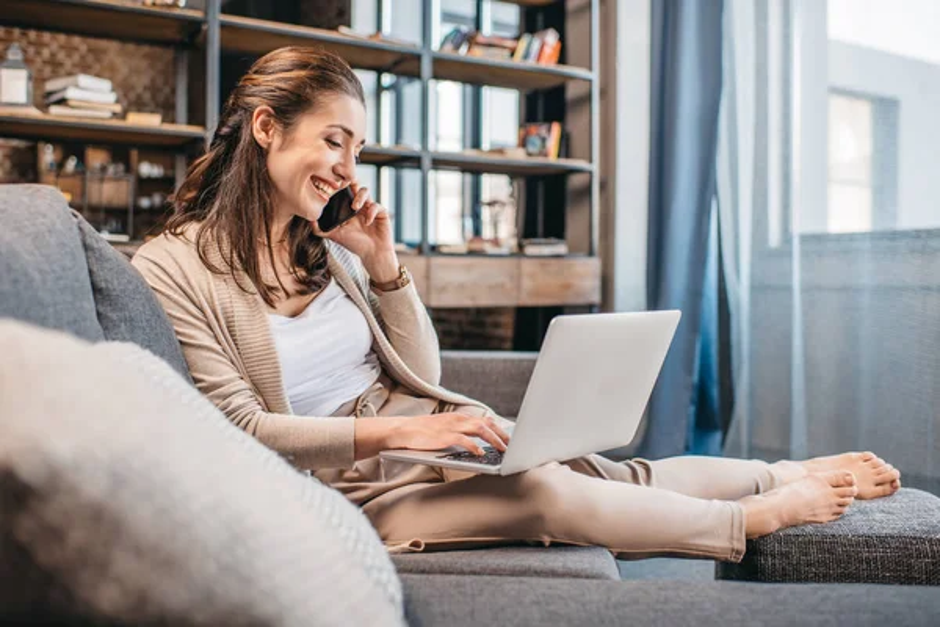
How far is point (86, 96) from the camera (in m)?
3.158
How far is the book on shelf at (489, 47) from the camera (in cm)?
378.9
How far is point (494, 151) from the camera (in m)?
3.791
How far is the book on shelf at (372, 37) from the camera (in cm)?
351.0
